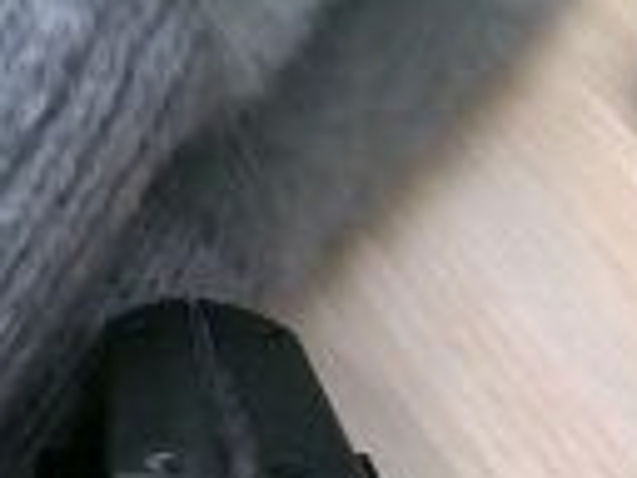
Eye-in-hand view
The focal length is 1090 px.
For this image, determine the depth of the spot at pixel <121, 380>. (Unit: meters) Digits only. Answer: 0.086
I want to know how far the spot at pixel <121, 380> is from the spot at pixel <281, 256>. (Unit: meters) Digits only. Answer: 0.040
Give me the depth of the spot at pixel <92, 365>. (Unit: meters) Digits only. Answer: 0.096
distance camera the spot at pixel <470, 161>
(Unit: meters) Digits only. Answer: 0.146
Measure how far the spot at pixel <17, 311> and the spot at pixel <470, 161> are from each other. (Unit: meters) Digits only. Answer: 0.078
For the spot at pixel <211, 296> and the spot at pixel <510, 281>, which is farther from the camera? Answer: spot at pixel <510, 281>
